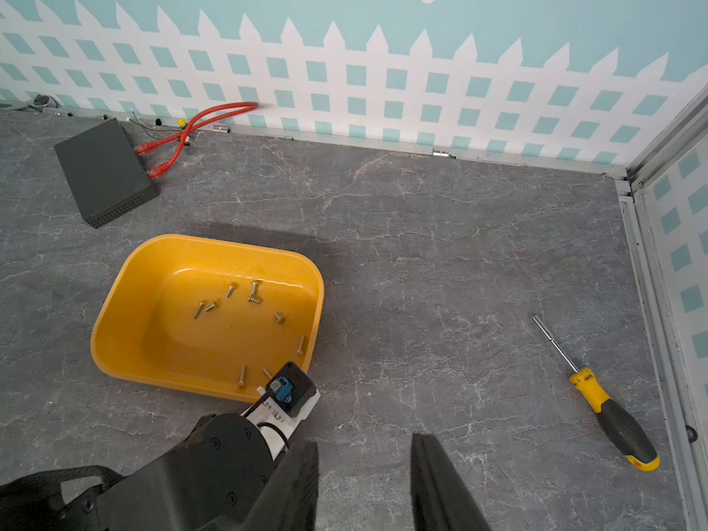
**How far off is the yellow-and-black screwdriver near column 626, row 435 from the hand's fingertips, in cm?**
40.2 cm

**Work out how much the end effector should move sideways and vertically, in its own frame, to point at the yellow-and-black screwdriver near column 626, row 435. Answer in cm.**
right 28.1 cm; down 21.6 cm

